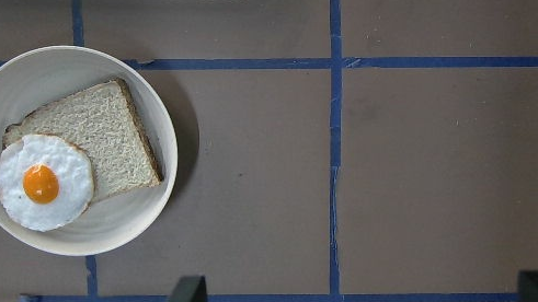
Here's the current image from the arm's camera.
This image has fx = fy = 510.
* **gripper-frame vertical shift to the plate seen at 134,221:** Down by 9.6cm
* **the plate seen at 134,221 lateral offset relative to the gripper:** Left by 19.4cm
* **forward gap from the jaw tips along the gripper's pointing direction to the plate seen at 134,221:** 32.5cm
